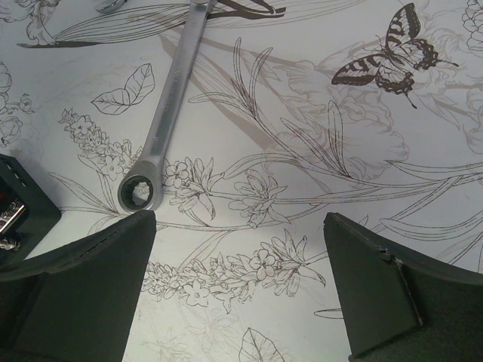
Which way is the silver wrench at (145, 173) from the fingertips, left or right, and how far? Maybe 0.075 metres to the left.
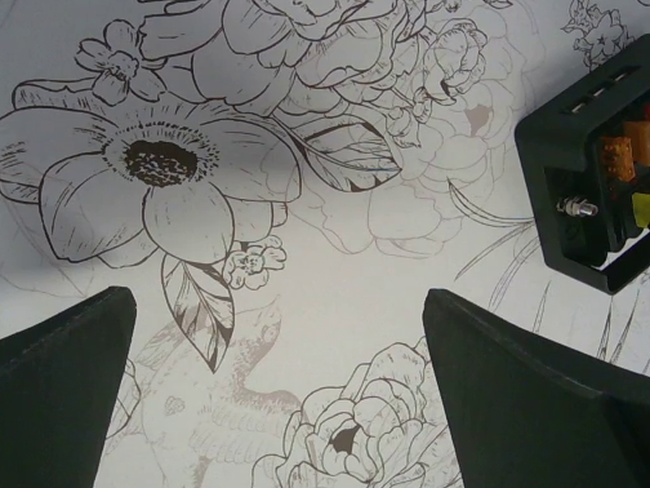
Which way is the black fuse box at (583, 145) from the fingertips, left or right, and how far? Maybe 0.121 metres to the right.
